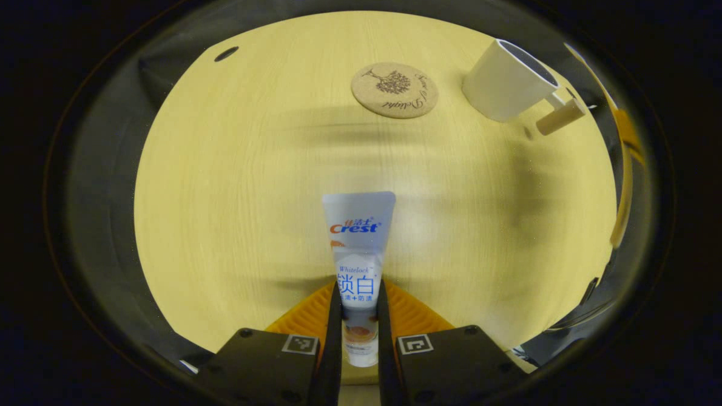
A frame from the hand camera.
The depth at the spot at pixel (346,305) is 0.09 meters.
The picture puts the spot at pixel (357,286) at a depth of 0.09 meters.
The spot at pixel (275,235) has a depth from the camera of 0.17 meters.
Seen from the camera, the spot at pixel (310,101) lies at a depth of 0.17 meters.
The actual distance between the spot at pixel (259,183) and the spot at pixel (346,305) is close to 0.14 meters.
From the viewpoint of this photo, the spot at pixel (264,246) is 0.16 meters away.
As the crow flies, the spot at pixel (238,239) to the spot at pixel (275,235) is 0.04 meters.
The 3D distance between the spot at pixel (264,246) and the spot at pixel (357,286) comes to 0.11 meters.
